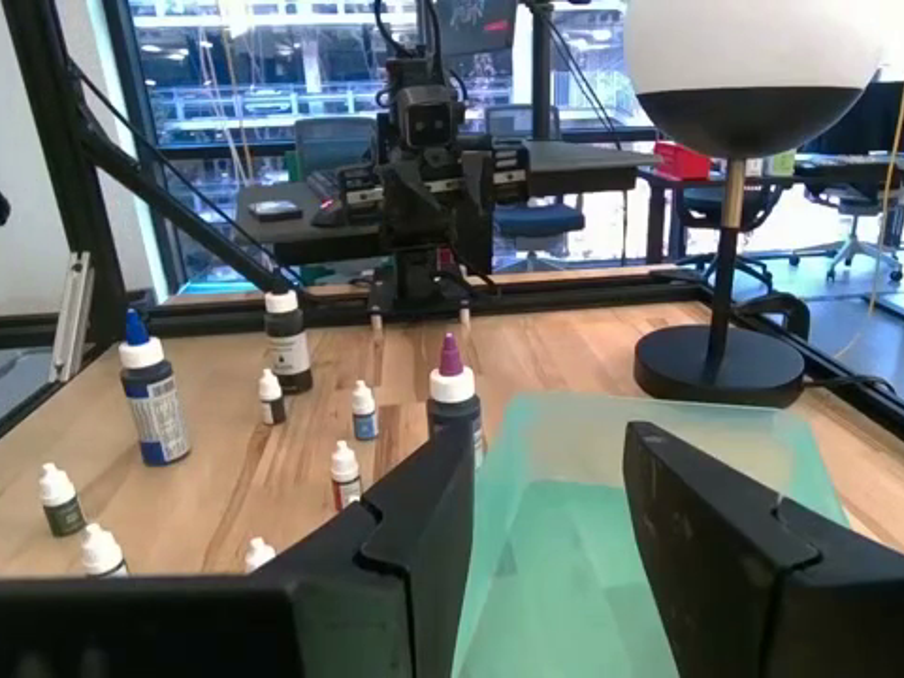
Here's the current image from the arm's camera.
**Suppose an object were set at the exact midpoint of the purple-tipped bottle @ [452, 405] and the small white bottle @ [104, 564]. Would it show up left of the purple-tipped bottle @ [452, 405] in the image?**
Yes.

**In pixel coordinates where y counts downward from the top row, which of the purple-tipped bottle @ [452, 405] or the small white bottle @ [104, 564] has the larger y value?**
The small white bottle.

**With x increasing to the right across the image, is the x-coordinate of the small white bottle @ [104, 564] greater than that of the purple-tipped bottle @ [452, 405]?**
No.

